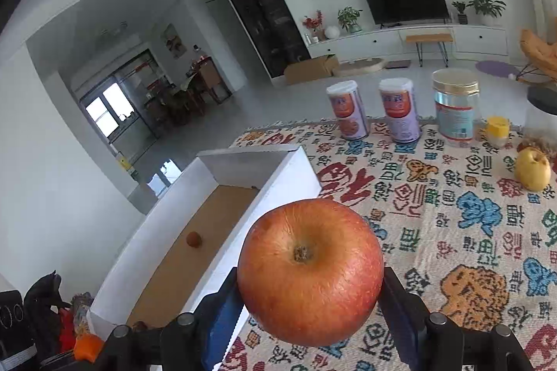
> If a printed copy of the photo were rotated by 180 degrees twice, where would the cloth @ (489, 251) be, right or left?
right
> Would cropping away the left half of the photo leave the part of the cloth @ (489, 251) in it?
yes
